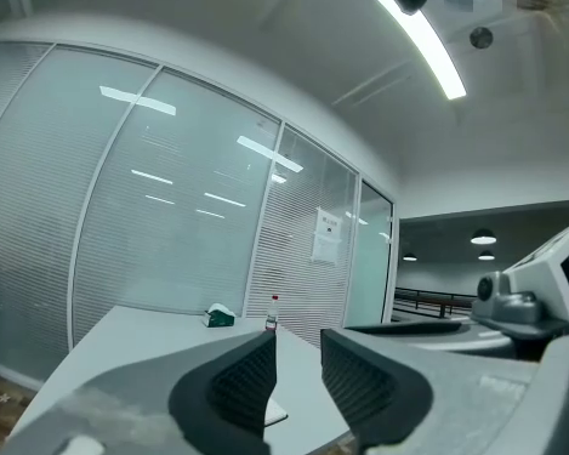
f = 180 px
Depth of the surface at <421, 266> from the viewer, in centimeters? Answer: 452.8 centimeters.
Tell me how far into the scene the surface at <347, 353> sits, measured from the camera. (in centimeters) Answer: It's roughly 7.7 centimeters from the lens.
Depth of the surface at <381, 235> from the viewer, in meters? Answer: It's roughly 2.222 meters from the lens.
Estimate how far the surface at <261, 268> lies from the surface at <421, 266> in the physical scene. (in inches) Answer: Around 212.1 inches.
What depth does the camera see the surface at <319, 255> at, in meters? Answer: Somewhere near 1.563 meters.
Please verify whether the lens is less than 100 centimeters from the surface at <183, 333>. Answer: Yes.
